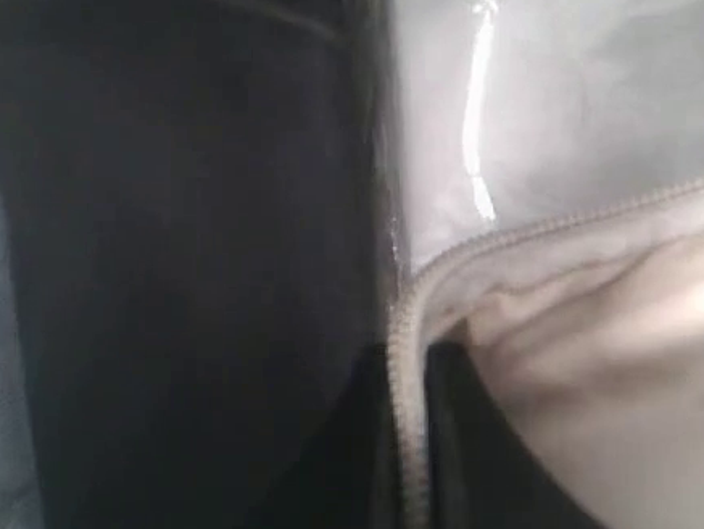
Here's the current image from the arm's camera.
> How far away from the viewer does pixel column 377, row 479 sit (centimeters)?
~8.3 cm
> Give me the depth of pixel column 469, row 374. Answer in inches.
~4.1 in
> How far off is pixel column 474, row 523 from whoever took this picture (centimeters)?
~7.4 cm
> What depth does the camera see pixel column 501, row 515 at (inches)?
~3.0 in
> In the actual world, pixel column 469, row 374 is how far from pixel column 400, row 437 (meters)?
~0.017 m
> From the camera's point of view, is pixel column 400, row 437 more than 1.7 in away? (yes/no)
yes
